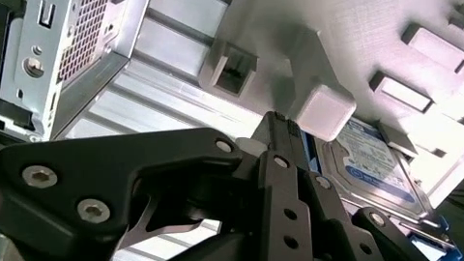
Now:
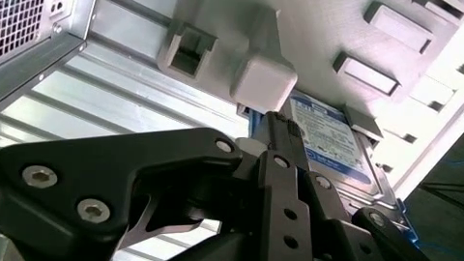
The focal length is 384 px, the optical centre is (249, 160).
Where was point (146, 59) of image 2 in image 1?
[187, 77]
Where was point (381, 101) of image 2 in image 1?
[413, 117]
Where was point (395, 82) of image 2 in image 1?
[430, 100]
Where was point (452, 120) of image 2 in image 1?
out of view
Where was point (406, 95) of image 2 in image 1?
[439, 112]
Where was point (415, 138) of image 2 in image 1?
[444, 153]
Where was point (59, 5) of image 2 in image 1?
[110, 27]
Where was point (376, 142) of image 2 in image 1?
[411, 158]
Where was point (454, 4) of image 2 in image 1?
out of view
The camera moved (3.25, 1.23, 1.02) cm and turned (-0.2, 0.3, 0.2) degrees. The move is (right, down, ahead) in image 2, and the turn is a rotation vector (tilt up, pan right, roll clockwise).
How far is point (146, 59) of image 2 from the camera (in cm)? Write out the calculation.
In image 1: (187, 77)
Lens distortion: small
Corrected for the turn = (187, 77) rotated by (0.2, -0.3, -0.2) degrees = (185, 76)
Parallax in x = 185 - 146 = 39 px
Pixels from centre = 185 - 249 = -64 px
Depth = (focal length * move right - pixels from centre * move ahead) / parallax = (384 * 3.25 - (-64) * 1.02) / 39 = (1248 - (-65.28)) / 39 = 1313.28 / 39 = 33.7 cm
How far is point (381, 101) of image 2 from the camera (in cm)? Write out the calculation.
In image 1: (413, 117)
Lens distortion: small
Corrected for the turn = (413, 117) rotated by (0.2, -0.3, -0.2) degrees = (411, 115)
Parallax in x = 411 - 381 = 30 px
Pixels from centre = 411 - 249 = 162 px
Depth = (focal length * move right - pixels from centre * move ahead) / parallax = (384 * 3.25 - 162 * 1.02) / 30 = (1248 - 165.24) / 30 = 1082.76 / 30 = 36.1 cm
